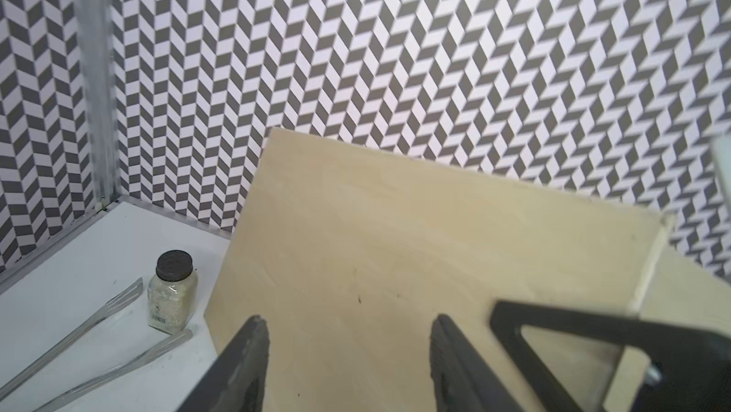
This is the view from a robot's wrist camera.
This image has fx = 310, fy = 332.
The lateral shift required before the jaws line up with the black lid is 0.206 metres to the left.
To reach the jar, the hand has to go left.
I need to move sideways to line up with the pale plywood board @ column 376, row 241, and the move is 0.042 metres to the right.
Along the tool axis, the pale plywood board @ column 376, row 241 sits beyond the tool tip by 0.126 metres.
In the gripper's forward direction, the gap from the tips to the black lid measures 0.269 metres.
